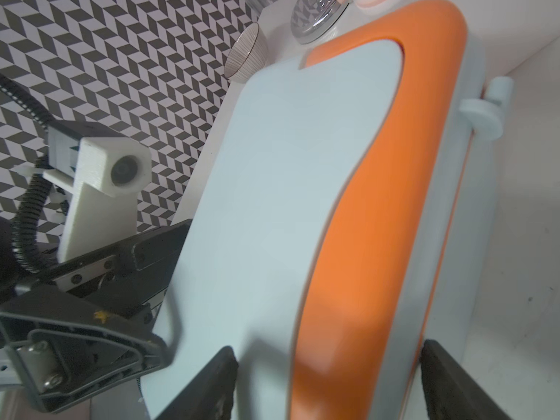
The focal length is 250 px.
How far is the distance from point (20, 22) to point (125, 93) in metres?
0.155

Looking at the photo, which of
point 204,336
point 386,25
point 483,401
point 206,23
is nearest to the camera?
point 483,401

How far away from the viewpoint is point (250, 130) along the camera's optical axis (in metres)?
0.153

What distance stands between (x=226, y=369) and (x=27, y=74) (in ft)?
2.160

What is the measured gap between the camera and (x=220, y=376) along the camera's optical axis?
8.6 cm

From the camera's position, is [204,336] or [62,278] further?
[62,278]

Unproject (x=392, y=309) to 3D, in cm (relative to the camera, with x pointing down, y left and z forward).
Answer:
(2.7, -3.3, 6.6)

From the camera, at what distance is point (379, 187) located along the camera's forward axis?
76mm

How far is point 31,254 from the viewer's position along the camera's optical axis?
0.172m

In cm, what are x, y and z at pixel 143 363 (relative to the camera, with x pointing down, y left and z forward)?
(7.8, 7.3, 14.1)

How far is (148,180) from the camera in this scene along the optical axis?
0.195 meters

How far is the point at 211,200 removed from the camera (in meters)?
0.163

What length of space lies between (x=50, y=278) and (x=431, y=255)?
208mm

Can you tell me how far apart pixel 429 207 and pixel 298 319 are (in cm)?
5.5

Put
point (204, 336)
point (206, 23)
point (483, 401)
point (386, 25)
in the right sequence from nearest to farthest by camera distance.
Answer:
point (483, 401) → point (386, 25) → point (204, 336) → point (206, 23)

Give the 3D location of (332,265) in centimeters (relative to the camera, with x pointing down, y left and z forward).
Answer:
(1.7, -1.8, 7.9)

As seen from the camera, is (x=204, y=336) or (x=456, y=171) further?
(x=204, y=336)

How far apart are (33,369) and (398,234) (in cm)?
19.7

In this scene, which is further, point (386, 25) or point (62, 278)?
point (62, 278)

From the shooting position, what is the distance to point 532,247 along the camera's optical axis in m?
0.146

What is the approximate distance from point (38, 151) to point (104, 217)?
1.632 feet

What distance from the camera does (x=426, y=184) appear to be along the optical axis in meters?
0.070

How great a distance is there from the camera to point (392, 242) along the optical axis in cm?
6.9
